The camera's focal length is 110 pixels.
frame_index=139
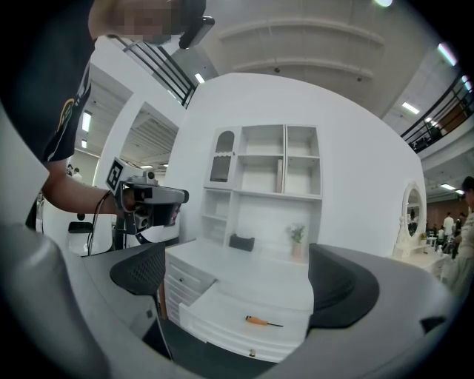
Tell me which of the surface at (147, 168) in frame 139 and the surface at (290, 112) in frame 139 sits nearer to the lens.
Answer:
the surface at (290, 112) in frame 139
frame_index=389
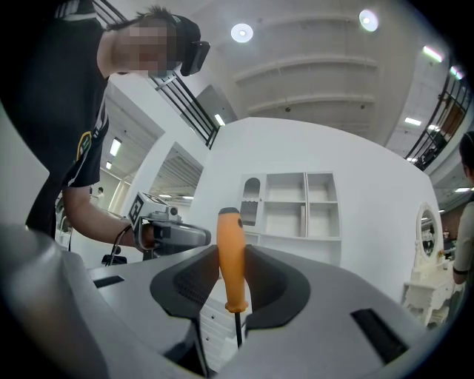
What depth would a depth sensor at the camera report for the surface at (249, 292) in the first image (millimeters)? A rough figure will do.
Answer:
426 mm
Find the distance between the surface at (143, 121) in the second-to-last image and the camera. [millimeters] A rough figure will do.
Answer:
1511 mm
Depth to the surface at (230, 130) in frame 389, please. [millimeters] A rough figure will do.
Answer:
2394 mm
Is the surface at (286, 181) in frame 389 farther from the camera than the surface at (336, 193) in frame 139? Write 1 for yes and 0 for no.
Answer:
1
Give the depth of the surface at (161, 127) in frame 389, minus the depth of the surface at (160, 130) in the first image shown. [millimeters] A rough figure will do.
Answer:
-671 mm
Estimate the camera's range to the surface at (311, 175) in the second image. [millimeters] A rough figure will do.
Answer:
1018 mm
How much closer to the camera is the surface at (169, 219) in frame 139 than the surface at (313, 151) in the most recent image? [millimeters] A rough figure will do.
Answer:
1078 mm
